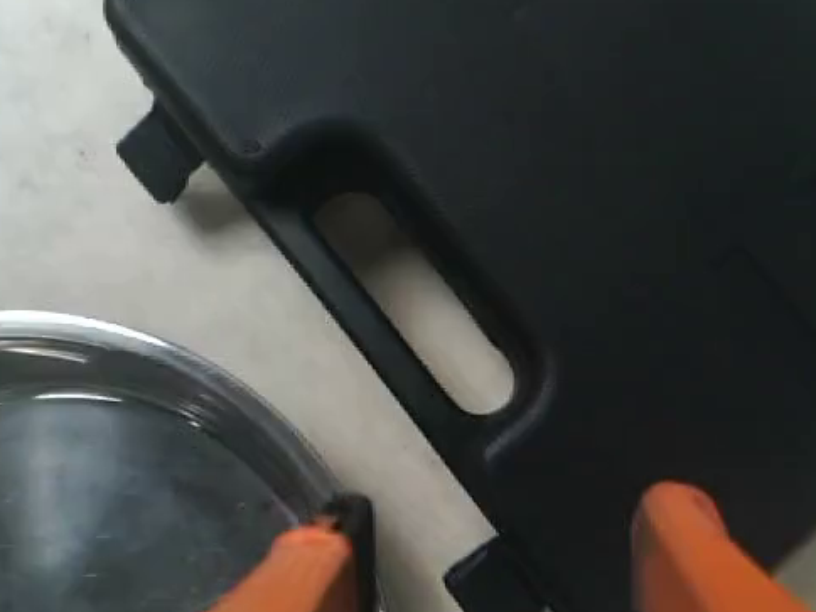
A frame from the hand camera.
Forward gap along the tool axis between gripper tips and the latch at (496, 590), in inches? ~4.5 inches.
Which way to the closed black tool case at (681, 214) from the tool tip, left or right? Right.
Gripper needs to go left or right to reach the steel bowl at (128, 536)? Left.
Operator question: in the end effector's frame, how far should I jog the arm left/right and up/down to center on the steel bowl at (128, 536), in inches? Left by 5.0 inches, down by 3.6 inches.
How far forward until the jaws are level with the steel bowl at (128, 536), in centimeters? ~14.1 centimeters.
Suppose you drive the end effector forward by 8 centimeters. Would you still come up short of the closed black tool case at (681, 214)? Yes.
